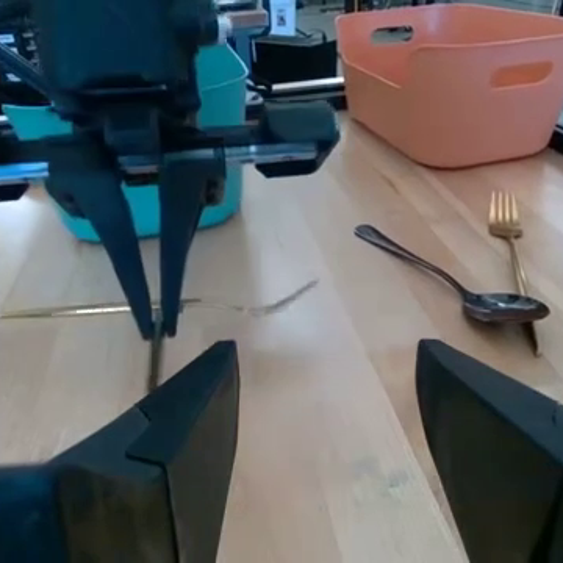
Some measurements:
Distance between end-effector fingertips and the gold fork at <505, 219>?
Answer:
34.4 cm
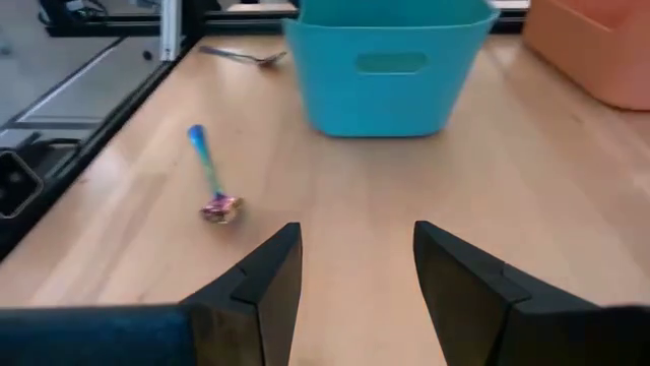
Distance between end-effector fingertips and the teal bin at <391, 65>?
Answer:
21.9 cm
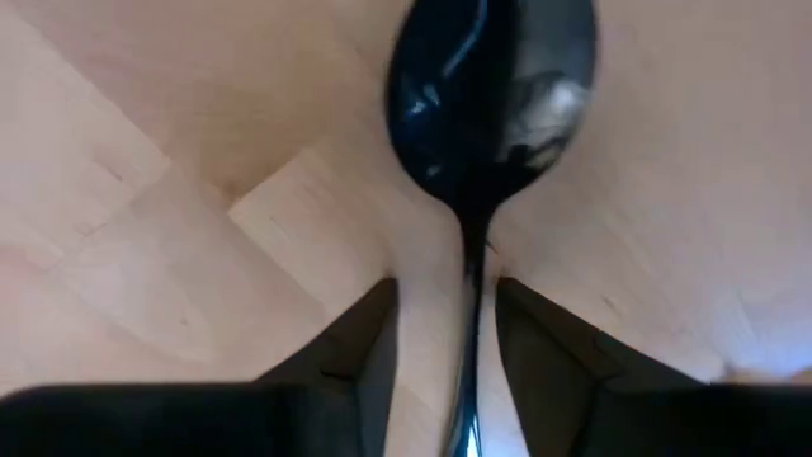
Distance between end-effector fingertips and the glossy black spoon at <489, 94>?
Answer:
5.3 cm
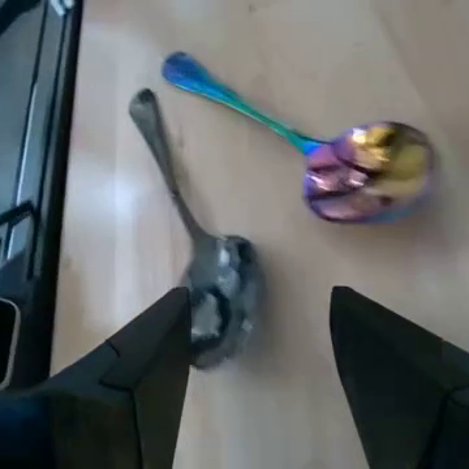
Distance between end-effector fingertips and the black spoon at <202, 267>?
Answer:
4.0 cm
